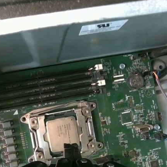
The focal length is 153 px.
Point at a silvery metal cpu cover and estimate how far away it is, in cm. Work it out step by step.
Pixel: (87, 127)
Edges: (31, 137), (93, 127)
Size in the image = √((93 − 31)² + (137 − 127)²) = 63 px
Real size ≈ 8.2 cm
Depth = focal length × real size ÷ size in the image = 153 × 8.2 ÷ 63 = 19.9 cm
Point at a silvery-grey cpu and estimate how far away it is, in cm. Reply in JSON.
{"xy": [61, 134], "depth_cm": 19.7}
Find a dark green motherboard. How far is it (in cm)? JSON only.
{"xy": [124, 106], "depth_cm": 21.4}
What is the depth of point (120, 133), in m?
0.213
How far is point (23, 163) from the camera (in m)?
0.200
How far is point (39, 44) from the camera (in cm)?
11.6
